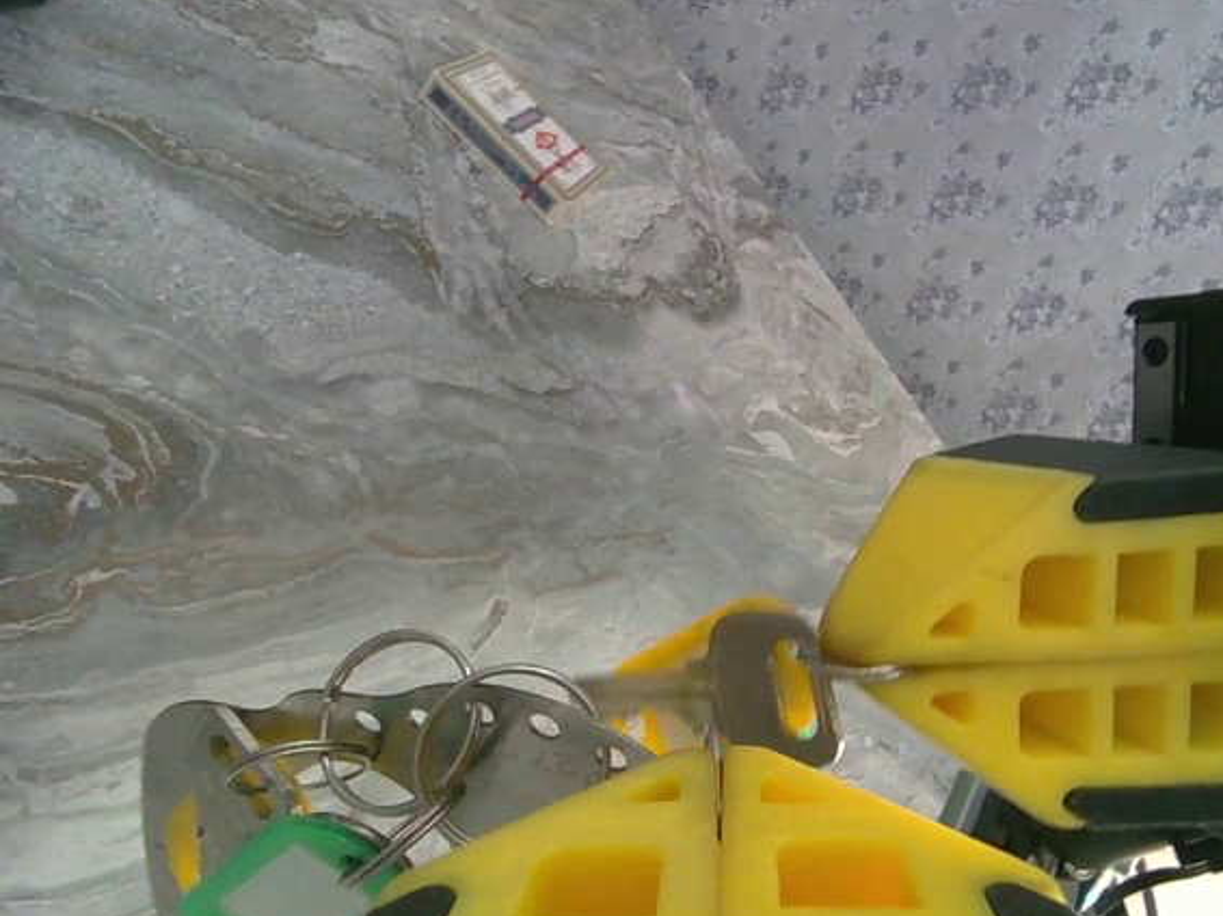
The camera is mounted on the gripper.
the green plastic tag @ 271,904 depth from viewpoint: 12.0 centimeters.
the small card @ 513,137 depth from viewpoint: 42.6 centimeters.
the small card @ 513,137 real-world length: 8.8 centimeters.
